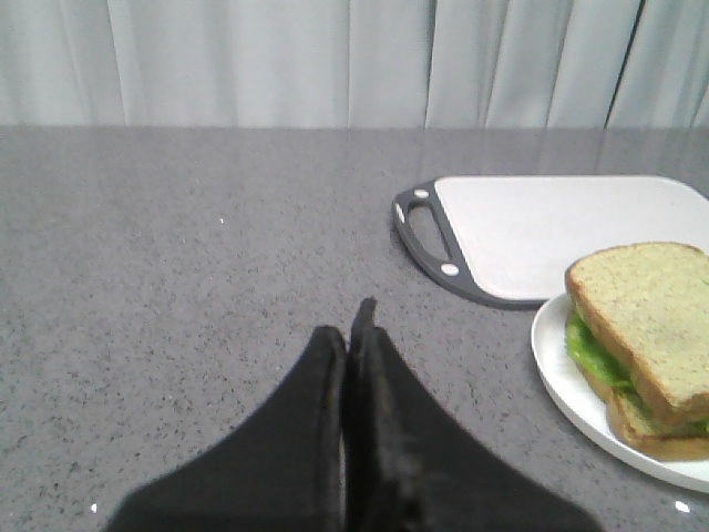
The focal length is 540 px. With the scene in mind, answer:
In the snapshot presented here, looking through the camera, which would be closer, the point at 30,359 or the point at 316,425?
the point at 316,425

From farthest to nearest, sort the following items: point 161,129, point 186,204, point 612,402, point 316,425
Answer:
point 161,129 > point 186,204 > point 612,402 > point 316,425

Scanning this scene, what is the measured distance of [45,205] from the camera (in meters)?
0.57

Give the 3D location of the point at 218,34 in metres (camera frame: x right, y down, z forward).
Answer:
(-0.178, -0.269, 0.712)

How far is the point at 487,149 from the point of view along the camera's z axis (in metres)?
0.74

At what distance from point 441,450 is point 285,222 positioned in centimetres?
49.5

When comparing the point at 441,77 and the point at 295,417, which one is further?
the point at 441,77

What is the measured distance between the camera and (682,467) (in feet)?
1.03

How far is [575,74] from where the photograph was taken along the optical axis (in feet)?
2.56

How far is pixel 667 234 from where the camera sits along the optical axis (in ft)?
1.77

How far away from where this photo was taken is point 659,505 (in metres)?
0.30

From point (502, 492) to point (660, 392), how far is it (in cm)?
28.6

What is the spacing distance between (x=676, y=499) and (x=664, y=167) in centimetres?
51.3

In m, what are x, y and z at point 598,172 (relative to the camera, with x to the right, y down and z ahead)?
(0.305, -0.087, 0.686)

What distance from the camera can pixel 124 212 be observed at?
56.5 cm

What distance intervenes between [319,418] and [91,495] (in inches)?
10.91

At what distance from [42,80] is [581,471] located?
764 mm

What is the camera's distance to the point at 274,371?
0.38 m

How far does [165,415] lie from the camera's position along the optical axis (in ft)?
1.12

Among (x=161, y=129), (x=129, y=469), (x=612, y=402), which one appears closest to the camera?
(x=129, y=469)

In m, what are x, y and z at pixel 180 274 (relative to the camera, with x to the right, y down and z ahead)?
(-0.152, 0.029, 0.472)

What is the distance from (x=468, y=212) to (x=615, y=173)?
0.780 ft

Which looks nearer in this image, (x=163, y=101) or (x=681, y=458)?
(x=681, y=458)
